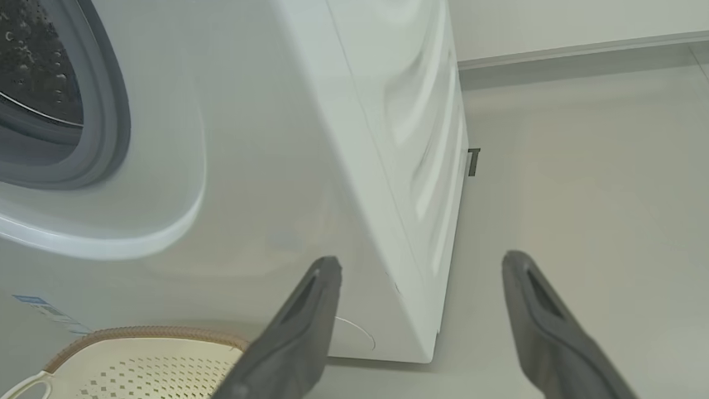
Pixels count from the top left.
Which is the more distant of the point at column 477, row 326 and the point at column 98, row 183? Return JSON.
Answer:
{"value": "point at column 477, row 326"}
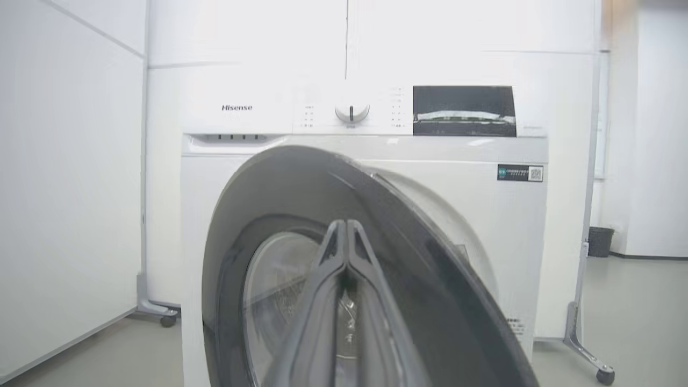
Which is the more distant of the point at column 600, row 345 and the point at column 613, row 216? Return JSON.
Answer:
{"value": "point at column 613, row 216"}
